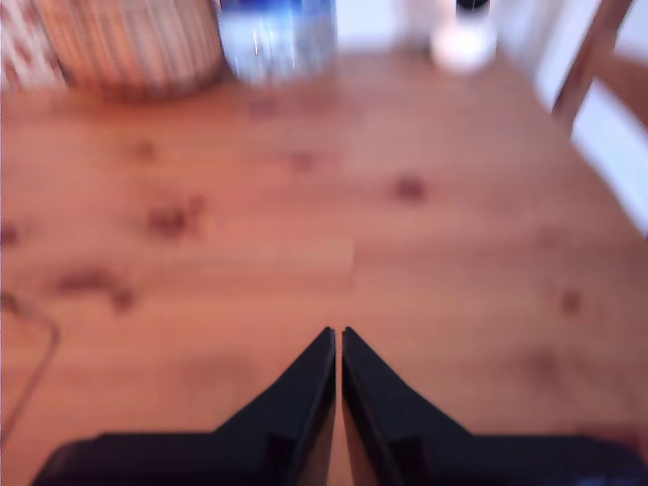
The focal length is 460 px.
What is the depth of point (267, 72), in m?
0.601
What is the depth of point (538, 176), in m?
0.384
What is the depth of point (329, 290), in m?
0.296
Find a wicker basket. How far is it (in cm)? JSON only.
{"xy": [129, 48], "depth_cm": 53.8}
